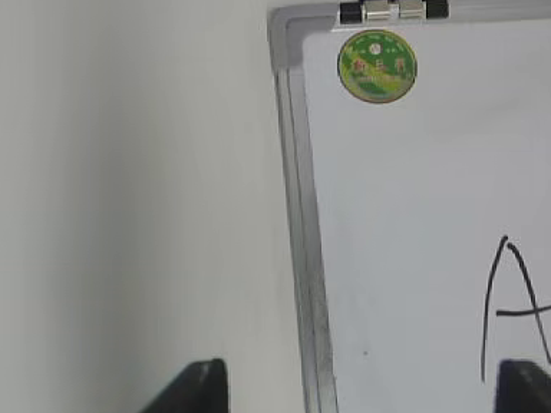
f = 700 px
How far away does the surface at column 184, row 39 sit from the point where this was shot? 483 mm
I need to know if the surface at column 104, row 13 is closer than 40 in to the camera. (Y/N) Y
